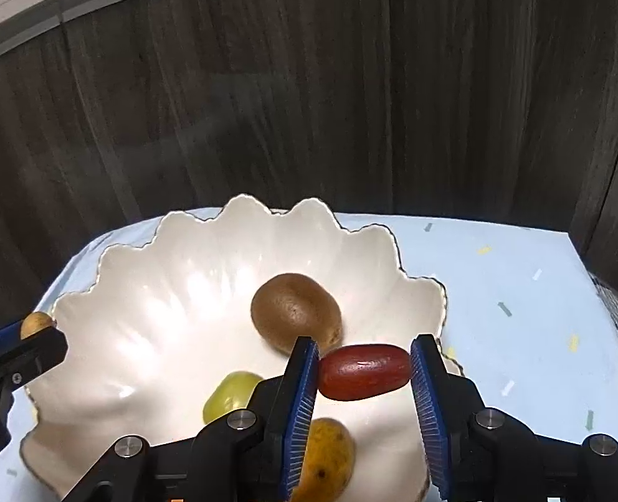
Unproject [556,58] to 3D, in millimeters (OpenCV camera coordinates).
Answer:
(228, -186, 275)

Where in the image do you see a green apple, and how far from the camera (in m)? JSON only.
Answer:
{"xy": [230, 397], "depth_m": 0.199}

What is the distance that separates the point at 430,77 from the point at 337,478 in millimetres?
482

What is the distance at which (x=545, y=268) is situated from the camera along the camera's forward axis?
0.289 meters

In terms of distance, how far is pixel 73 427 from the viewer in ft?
0.678

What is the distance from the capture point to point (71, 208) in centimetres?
46.1

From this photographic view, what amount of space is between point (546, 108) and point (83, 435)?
19.26 inches

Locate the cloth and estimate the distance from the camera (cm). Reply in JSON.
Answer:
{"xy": [514, 297], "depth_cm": 27.6}

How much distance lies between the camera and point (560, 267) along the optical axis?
283 mm

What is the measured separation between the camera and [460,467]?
61mm

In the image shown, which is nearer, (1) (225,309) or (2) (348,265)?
(2) (348,265)

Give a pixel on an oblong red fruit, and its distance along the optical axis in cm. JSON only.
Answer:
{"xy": [364, 372], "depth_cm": 11.4}

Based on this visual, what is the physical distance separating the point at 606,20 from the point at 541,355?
0.940 feet

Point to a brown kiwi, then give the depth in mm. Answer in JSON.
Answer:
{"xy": [296, 312], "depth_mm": 240}

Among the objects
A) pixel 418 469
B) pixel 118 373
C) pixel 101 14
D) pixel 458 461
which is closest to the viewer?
pixel 458 461

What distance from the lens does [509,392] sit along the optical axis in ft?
0.717

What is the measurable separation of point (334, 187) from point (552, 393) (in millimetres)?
490

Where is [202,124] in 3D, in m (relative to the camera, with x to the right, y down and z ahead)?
(-0.147, -0.168, 0.484)

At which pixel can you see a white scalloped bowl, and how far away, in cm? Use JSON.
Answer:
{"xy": [152, 291], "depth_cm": 30.1}

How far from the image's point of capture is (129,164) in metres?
0.469

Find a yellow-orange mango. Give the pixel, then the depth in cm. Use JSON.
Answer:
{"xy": [324, 471], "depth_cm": 16.8}

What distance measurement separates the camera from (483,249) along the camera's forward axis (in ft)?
1.065

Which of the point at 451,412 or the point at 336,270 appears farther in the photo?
the point at 336,270
